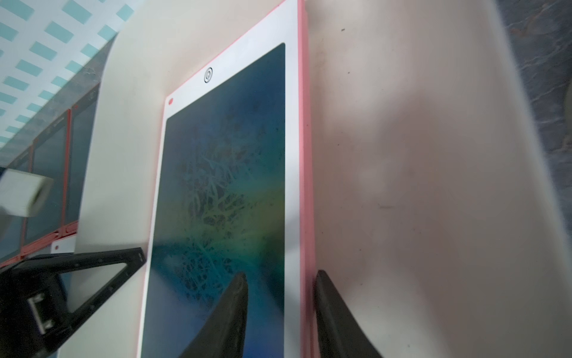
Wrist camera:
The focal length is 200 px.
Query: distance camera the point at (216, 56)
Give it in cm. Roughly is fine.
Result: It's 18 cm away.
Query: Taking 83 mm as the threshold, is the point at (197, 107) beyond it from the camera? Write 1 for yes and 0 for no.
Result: 1
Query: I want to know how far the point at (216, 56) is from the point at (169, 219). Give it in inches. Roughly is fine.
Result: Looks like 6 in.
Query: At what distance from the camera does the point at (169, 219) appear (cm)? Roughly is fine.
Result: I'd estimate 19 cm.
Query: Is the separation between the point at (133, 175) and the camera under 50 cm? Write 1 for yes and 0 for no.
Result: 1
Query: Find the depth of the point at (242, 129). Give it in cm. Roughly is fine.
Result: The camera is 14 cm from the point at (242, 129).
